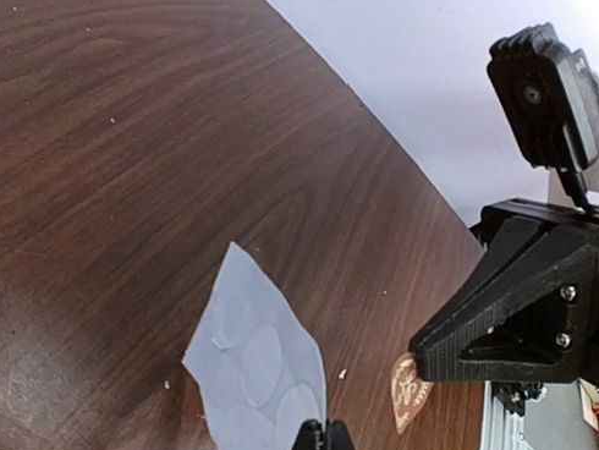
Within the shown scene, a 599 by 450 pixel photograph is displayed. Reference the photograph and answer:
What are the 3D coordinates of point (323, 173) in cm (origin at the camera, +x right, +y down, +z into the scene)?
(2.1, -4.7, 37.0)

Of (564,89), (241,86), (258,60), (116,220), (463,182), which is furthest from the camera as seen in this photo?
(463,182)

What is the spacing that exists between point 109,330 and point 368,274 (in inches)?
8.64

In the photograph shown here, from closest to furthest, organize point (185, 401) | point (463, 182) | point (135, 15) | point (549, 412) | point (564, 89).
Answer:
1. point (564, 89)
2. point (185, 401)
3. point (135, 15)
4. point (549, 412)
5. point (463, 182)

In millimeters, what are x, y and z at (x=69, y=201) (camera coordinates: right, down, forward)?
(-121, -12, 193)

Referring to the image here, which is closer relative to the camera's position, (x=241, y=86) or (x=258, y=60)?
(x=241, y=86)

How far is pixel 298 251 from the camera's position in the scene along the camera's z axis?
0.296m

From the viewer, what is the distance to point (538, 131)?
0.439 feet

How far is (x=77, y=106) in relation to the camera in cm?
22.3

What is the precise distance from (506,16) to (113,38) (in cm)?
47.0

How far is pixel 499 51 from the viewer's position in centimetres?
12.9

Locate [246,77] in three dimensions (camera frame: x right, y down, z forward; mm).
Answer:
(-50, -137, 366)

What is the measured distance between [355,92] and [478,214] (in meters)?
0.283

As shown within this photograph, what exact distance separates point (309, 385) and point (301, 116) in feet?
0.850

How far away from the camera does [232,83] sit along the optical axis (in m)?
0.348

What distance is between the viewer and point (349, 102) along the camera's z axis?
497mm

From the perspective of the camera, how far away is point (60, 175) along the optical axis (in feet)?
0.641

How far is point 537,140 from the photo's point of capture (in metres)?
0.137

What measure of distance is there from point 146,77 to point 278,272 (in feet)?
0.561

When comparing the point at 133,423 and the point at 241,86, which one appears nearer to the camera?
the point at 133,423

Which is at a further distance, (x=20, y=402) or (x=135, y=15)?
(x=135, y=15)

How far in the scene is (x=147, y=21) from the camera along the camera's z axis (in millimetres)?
309

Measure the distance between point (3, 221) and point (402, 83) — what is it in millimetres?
521
